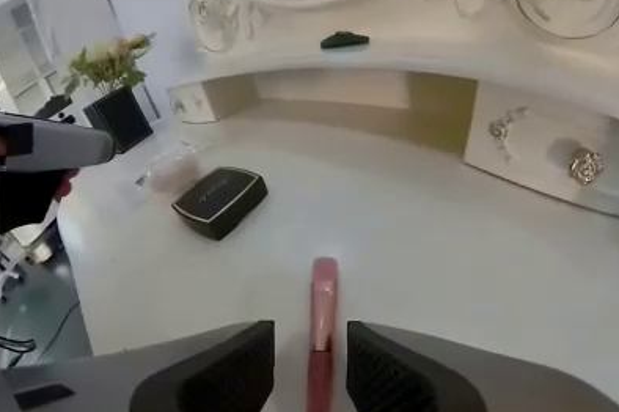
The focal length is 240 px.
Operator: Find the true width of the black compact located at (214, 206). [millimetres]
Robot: 65 millimetres
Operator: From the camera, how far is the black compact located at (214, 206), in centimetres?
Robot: 17.5 centimetres
